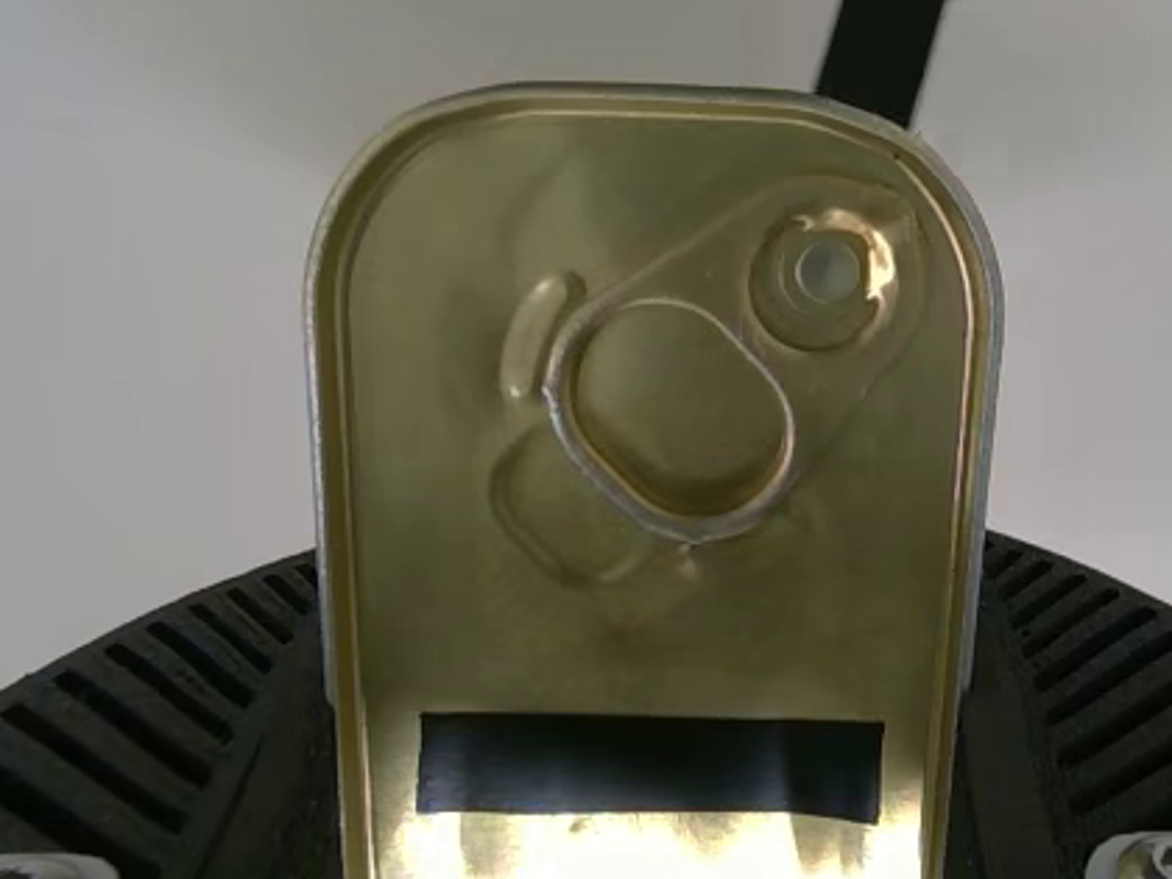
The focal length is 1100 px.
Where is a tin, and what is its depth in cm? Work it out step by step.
Location: (654, 629)
Edge pixels: (327, 620), (972, 620)
Span in the image = 972 - 327 = 645 px
Physical span ~ 5.3 cm
Distance from the camera = focal length * physical span / span in the image = 1100 * 5.3 / 645 = 9.0 cm
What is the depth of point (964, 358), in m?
0.086
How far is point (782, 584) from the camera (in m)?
0.089
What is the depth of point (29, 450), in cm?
20.8
